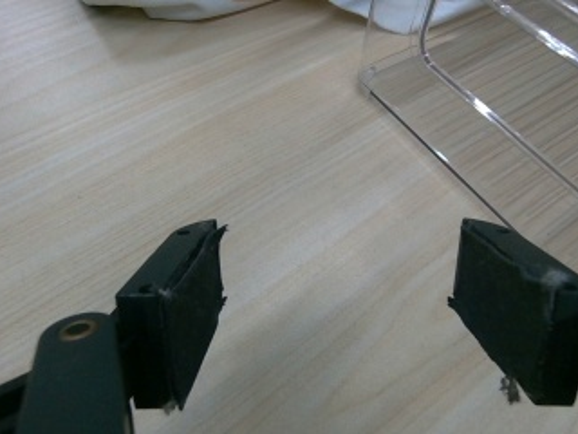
### how far away is the surface at (82, 62) from the camera in this shot
Measure in millimeters.
198 millimetres

### What distance separates the surface at (241, 349) from the camera? Measure in millimeters.
128 millimetres

### Report the depth value at the surface at (374, 71). Measure in millimeters.
199 millimetres

### distance from the surface at (82, 62) to the surface at (261, 273)? Measure in millimeters.
145 millimetres

### Assess if the surface at (575, 75) is at a larger distance from the camera than the surface at (248, 158).
yes

### Answer this for the image: the surface at (261, 273) closer to the camera than the surface at (212, 42)?
yes

### what is distance between the surface at (575, 75) and the surface at (248, 158)
Measure in millimeters.
183 millimetres

